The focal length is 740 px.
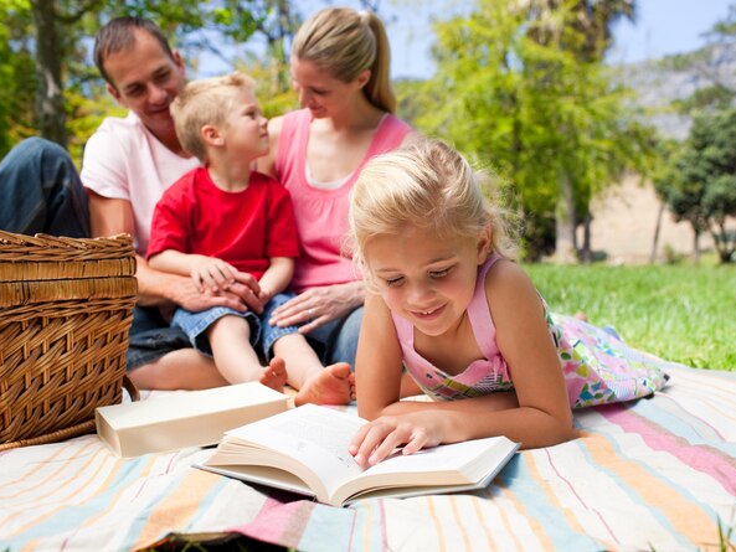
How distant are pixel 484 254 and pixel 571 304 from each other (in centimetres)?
351

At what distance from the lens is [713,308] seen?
5.12m

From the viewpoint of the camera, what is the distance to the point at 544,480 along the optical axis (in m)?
1.59

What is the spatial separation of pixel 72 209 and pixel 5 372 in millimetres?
1102

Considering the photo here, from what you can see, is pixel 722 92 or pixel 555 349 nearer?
pixel 555 349

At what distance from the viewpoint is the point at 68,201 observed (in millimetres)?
2823

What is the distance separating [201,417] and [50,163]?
1310 mm

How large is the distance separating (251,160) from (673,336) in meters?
2.30

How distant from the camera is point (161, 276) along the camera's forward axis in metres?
2.95

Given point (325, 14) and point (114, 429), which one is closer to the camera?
point (114, 429)

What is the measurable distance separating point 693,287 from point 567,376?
549cm

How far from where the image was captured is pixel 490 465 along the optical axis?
1534 mm

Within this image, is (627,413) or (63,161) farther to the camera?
(63,161)

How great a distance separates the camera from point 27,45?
630 inches

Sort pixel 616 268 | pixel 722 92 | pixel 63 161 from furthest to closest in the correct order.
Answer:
pixel 722 92 > pixel 616 268 > pixel 63 161

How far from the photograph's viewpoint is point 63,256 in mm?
2001

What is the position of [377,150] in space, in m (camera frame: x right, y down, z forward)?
(0.04, -0.54, 3.17)

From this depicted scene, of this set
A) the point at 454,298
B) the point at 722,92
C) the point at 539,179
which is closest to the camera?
the point at 454,298

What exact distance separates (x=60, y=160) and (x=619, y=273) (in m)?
7.89

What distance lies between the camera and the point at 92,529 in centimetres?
131

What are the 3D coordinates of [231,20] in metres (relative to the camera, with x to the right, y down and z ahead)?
(-1.66, -3.11, 8.95)

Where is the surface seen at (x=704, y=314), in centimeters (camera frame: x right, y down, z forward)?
(211, 24, 461)

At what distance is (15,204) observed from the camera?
266 centimetres
